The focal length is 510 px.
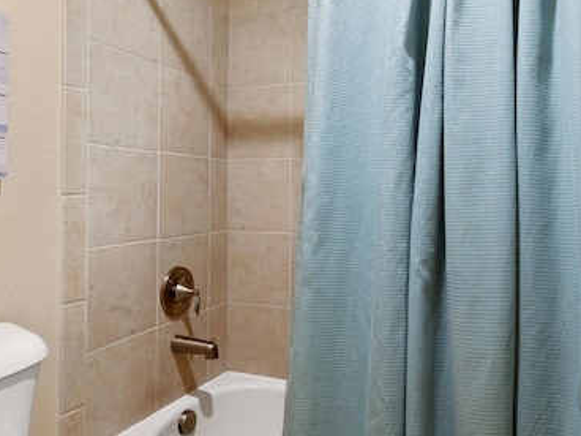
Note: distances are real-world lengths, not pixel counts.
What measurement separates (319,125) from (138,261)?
765 millimetres

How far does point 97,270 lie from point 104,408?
382 millimetres

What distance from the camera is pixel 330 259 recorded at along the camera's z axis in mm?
1085

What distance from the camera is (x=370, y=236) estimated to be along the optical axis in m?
1.08

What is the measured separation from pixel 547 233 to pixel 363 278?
370 millimetres

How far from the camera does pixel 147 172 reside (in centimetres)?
157

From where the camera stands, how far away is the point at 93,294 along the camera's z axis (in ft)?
4.60

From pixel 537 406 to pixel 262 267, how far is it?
3.95 ft

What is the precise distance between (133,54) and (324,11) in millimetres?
664

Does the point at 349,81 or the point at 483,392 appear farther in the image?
the point at 349,81

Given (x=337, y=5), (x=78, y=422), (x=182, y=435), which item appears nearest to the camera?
(x=337, y=5)

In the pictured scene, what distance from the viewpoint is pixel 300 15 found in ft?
6.07

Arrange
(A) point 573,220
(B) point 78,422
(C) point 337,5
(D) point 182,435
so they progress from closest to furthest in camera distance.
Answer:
1. (A) point 573,220
2. (C) point 337,5
3. (B) point 78,422
4. (D) point 182,435

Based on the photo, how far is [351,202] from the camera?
3.58 ft

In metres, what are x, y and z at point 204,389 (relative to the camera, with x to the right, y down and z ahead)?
(-0.30, 0.60, 1.87)

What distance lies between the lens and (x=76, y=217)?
4.36 feet

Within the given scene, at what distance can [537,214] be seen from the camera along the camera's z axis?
35.8 inches

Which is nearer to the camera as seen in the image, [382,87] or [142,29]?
[382,87]

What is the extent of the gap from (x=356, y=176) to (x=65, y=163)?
2.36ft

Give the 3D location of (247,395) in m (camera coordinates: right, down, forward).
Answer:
(-0.15, 0.65, 1.92)

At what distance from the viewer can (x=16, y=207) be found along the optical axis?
46.5 inches

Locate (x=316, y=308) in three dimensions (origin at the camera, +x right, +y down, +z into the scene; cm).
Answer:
(6, 19, 108)

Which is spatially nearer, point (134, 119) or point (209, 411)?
point (134, 119)
